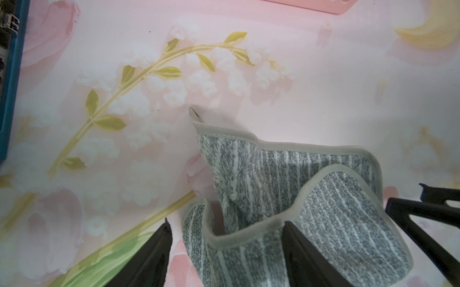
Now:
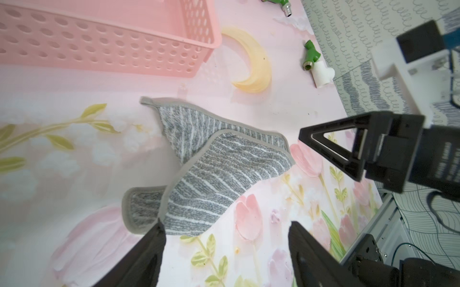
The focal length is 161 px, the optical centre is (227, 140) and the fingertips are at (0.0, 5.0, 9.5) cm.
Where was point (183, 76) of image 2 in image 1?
[331, 11]
